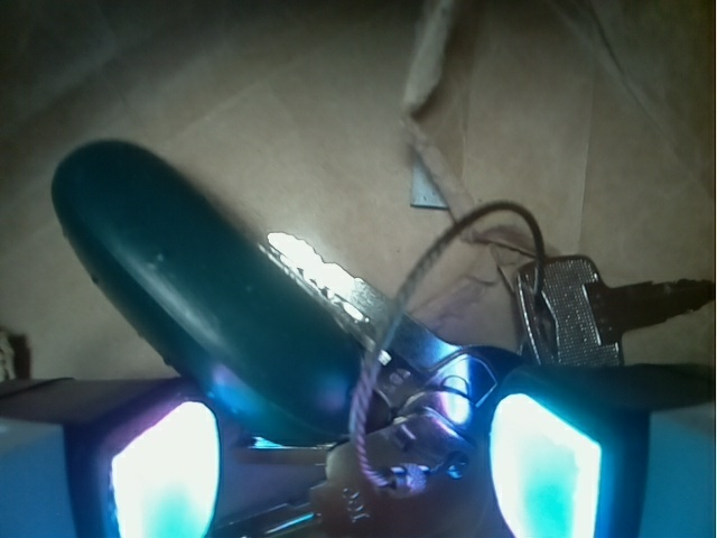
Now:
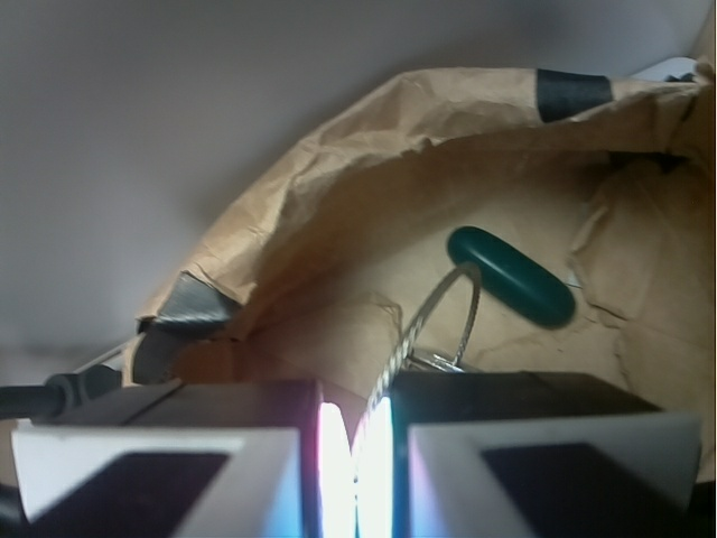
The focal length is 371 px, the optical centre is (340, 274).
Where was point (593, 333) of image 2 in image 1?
[491, 311]
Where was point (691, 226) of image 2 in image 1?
[644, 41]
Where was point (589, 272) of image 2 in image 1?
[457, 170]
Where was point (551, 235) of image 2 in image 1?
[360, 101]
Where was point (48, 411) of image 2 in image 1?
out of view
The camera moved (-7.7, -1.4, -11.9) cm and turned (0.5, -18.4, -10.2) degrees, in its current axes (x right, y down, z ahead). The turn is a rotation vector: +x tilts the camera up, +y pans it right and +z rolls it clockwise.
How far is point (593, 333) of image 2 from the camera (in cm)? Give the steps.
Same point in image 1: (491, 311)
Lens distortion: too large to triangulate
Depth ~ 18.2 cm
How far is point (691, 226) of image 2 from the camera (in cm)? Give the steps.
Same point in image 1: (644, 41)
Lens distortion: too large to triangulate
Depth ~ 16.7 cm
